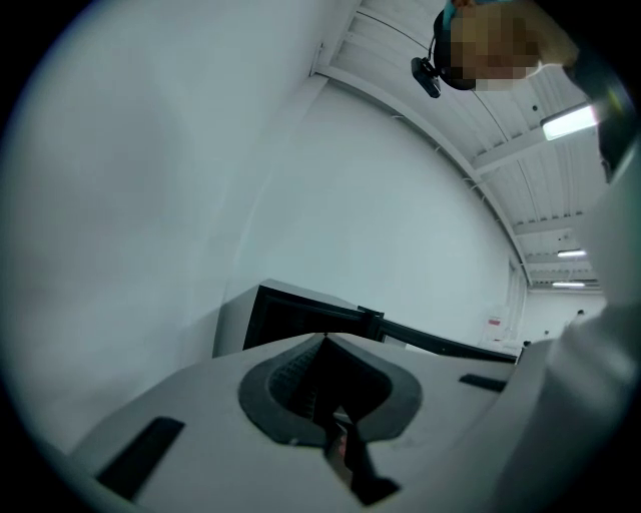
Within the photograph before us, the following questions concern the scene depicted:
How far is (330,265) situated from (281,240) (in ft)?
0.913

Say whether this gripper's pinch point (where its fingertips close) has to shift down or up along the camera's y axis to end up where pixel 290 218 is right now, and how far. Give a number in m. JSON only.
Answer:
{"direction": "up", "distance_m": 0.246}

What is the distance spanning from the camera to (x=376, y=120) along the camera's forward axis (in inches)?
39.25

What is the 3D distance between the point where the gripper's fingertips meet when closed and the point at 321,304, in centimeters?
33.6

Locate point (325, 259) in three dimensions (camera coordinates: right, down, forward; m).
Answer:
(0.016, 0.014, 0.792)

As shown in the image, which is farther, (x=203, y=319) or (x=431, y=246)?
(x=431, y=246)

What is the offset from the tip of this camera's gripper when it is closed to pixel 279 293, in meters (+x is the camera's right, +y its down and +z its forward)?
(-0.124, 0.048, 0.291)

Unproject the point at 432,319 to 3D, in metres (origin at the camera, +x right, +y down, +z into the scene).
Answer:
(0.890, 0.508, 1.012)

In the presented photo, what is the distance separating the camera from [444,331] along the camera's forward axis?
1.062 meters

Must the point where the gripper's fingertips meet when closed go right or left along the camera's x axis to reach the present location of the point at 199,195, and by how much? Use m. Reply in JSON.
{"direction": "left", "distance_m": 0.493}

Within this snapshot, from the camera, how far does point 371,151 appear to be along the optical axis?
938 millimetres

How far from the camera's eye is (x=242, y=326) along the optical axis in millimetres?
641

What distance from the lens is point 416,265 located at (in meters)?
0.978

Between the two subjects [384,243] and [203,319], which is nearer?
[203,319]

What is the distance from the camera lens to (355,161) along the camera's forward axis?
0.890 meters

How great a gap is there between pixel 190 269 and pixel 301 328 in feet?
1.712

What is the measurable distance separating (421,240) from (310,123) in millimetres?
1142

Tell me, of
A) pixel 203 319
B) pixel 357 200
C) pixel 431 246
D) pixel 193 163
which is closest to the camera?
pixel 193 163

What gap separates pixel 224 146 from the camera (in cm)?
52.0

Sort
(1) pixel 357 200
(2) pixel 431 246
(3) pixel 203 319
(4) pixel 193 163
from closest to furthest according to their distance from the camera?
(4) pixel 193 163
(3) pixel 203 319
(1) pixel 357 200
(2) pixel 431 246

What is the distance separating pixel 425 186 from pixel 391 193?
44.9cm

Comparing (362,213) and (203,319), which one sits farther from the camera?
(362,213)

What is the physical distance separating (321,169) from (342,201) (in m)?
0.230

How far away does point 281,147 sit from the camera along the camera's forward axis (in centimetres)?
74.1

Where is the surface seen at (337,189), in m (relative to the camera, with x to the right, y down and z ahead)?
(0.088, -0.389, 0.837)

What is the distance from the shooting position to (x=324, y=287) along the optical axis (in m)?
0.782

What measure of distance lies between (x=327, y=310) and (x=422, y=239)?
3.214 ft
